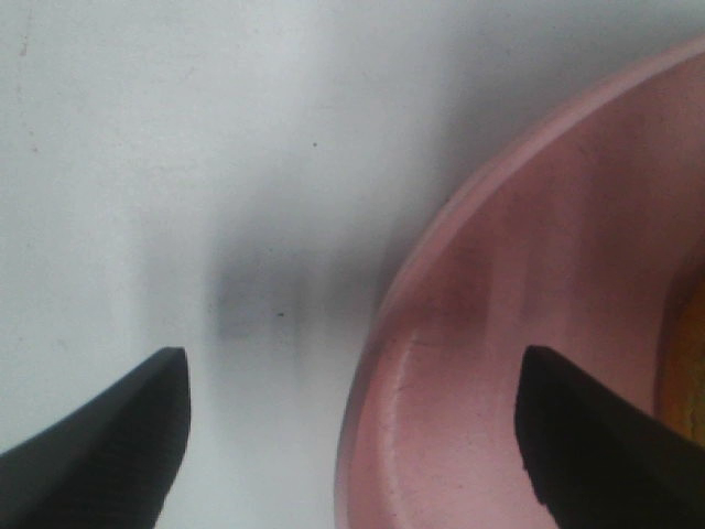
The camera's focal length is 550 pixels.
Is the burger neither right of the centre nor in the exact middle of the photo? no
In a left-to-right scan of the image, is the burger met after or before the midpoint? after
